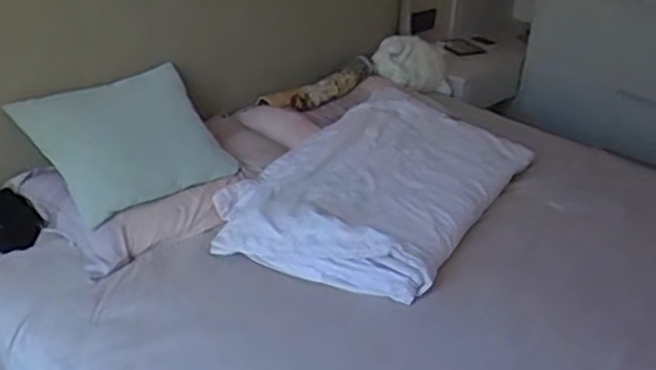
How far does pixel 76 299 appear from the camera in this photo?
1438 millimetres

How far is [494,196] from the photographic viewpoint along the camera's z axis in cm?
183.0

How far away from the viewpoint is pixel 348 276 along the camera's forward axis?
148.2 centimetres

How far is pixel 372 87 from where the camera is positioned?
2210 mm

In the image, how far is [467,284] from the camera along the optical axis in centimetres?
152.6

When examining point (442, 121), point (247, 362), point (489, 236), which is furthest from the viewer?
point (442, 121)

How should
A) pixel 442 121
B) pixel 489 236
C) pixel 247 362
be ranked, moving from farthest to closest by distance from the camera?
pixel 442 121 → pixel 489 236 → pixel 247 362

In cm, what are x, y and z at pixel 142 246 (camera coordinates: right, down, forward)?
(-42.5, 14.0, 159.2)

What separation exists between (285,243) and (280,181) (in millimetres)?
237

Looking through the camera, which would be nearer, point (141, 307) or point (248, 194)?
point (141, 307)

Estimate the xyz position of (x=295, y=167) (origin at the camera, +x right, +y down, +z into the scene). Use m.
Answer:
(-0.082, -0.044, 1.770)

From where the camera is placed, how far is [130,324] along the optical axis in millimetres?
1406

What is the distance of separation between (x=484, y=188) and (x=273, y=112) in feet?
2.247

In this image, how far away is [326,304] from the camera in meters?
1.468

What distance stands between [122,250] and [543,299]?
0.931 meters

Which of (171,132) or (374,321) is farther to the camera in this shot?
(171,132)

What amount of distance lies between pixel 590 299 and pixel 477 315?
25.1 cm

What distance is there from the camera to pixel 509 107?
101.53 inches

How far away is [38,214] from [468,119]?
1233mm

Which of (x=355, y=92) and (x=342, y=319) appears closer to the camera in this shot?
(x=342, y=319)

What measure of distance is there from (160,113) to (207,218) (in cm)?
29.5

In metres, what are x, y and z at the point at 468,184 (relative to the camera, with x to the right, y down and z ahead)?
(0.364, -0.001, 1.797)

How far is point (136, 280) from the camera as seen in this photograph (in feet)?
4.978
